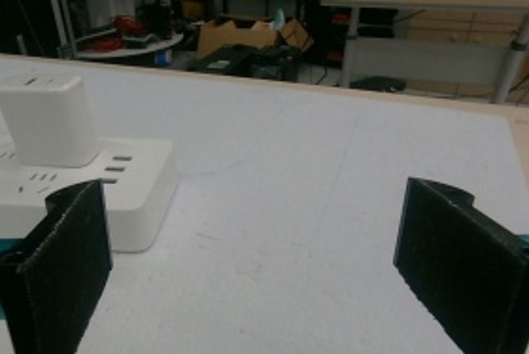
100 mm wide hole, the white charger near (42, 99) pass or not
Return a boolean.
true

